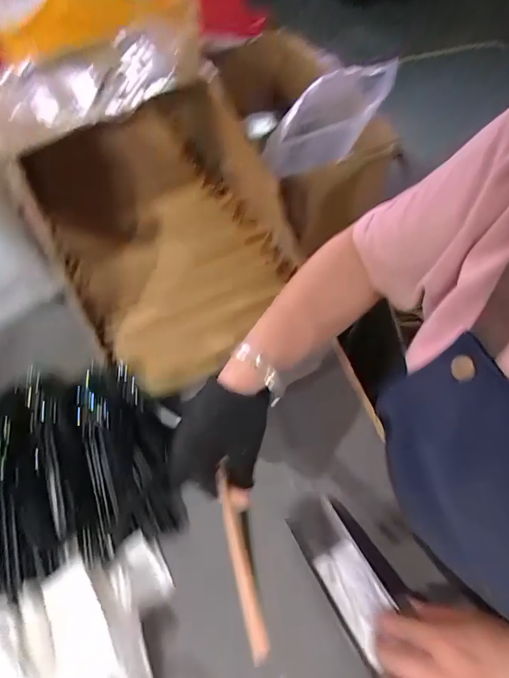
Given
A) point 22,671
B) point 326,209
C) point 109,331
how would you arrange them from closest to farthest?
point 22,671 < point 109,331 < point 326,209

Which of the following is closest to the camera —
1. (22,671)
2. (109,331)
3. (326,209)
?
(22,671)

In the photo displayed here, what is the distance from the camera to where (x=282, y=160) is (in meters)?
0.616

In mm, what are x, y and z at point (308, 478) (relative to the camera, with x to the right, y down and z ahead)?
(65, 166, 458)

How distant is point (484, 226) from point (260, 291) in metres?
0.312

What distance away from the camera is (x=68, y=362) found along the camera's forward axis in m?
0.608

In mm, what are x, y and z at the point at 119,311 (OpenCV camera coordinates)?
(-179, -36, 509)

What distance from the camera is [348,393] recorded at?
1.793 ft

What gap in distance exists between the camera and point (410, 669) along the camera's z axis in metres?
0.307

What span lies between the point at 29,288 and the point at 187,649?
1.543 ft

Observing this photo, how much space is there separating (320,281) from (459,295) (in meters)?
0.140

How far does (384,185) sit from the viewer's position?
0.752 m

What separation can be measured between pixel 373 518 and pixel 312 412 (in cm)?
15.8

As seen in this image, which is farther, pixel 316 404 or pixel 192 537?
pixel 316 404

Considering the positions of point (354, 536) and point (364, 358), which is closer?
point (354, 536)

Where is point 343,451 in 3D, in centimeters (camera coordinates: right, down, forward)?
(11.0, 14.1, 48.0)

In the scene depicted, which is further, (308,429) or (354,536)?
(308,429)

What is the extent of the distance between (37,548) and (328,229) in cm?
68.2

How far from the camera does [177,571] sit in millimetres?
408

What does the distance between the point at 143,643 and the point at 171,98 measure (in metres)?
0.658

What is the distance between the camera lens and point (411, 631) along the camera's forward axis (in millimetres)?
323

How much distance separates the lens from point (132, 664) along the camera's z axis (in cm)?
36.6

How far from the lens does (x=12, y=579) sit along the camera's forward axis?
1.247 feet
